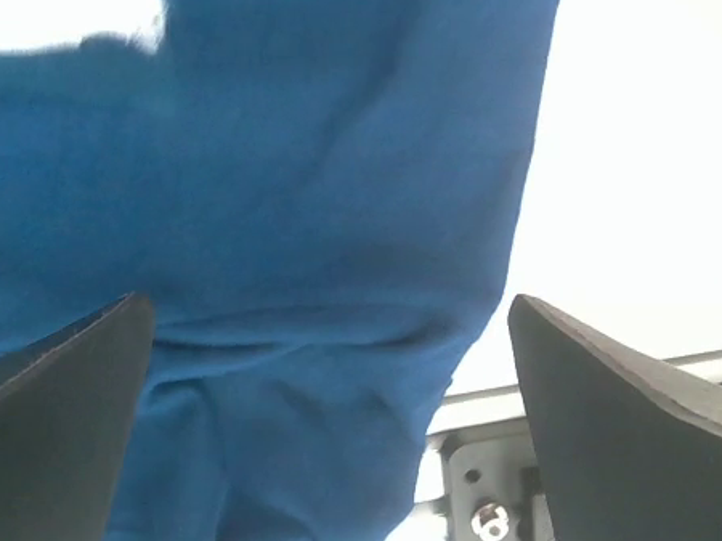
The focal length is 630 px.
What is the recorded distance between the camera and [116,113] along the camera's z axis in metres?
0.194

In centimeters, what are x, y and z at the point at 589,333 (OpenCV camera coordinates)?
(4.5, 1.2, 12.5)

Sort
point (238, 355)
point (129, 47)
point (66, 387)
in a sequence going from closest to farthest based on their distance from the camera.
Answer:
point (66, 387)
point (129, 47)
point (238, 355)

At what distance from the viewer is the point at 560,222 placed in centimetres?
23.1

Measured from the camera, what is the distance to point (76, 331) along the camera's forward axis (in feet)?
0.381

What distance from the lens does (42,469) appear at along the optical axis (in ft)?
0.312

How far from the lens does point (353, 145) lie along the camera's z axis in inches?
8.20

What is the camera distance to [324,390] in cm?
22.8

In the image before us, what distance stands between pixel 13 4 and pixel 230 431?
0.519ft

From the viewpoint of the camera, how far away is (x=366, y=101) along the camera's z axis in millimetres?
205

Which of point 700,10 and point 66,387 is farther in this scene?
point 700,10

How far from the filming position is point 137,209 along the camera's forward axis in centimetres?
20.2

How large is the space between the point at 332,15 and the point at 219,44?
0.037 m

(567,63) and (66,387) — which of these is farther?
(567,63)

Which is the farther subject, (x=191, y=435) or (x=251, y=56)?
(x=191, y=435)

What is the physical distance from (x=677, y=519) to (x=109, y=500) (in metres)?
0.102

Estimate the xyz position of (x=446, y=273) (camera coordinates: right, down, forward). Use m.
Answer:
(0.030, 0.001, 0.222)

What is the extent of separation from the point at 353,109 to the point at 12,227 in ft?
0.388

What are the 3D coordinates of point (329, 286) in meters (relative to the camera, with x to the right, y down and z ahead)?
(-0.011, 0.005, 0.217)

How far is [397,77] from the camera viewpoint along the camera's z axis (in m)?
0.205

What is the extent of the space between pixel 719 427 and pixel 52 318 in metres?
0.195

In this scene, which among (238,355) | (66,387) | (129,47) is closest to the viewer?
(66,387)

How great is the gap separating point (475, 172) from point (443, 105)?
26mm
